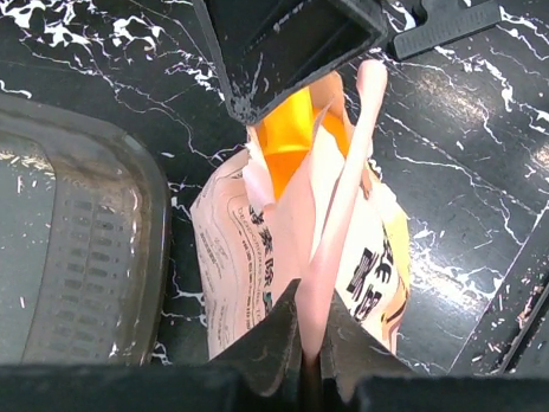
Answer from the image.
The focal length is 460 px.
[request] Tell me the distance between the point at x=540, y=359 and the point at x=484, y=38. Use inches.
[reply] 11.0
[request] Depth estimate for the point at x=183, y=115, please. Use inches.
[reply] 15.7
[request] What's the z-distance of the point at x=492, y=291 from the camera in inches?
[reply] 14.4
